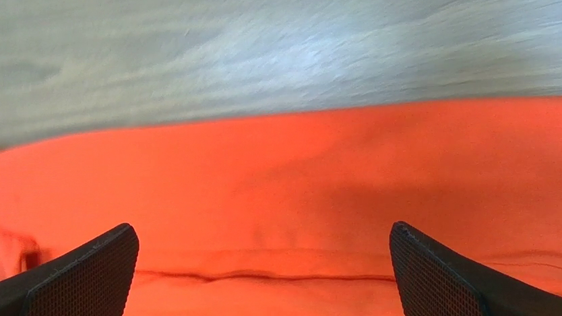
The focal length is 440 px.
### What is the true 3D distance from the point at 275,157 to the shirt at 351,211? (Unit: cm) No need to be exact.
Around 5 centimetres.

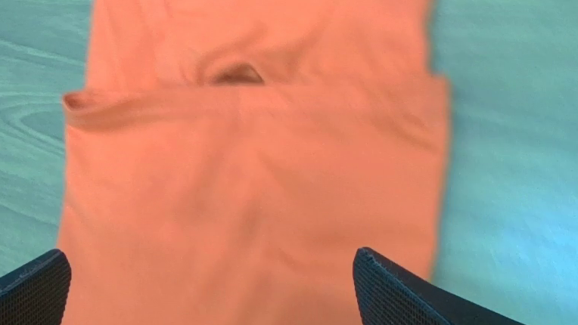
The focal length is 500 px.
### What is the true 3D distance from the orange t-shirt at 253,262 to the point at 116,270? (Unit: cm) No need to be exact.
Around 9 centimetres.

